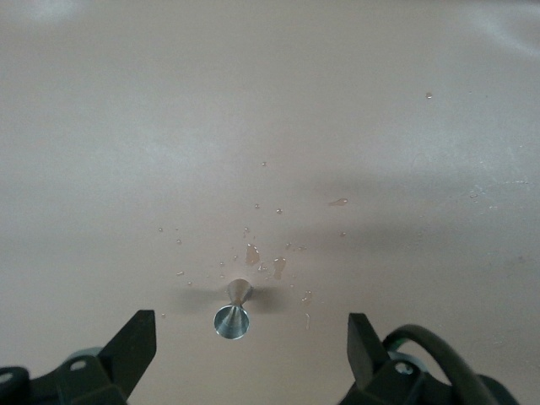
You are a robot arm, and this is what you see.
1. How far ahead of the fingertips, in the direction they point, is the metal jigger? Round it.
around 28 centimetres
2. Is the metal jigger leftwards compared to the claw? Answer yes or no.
yes
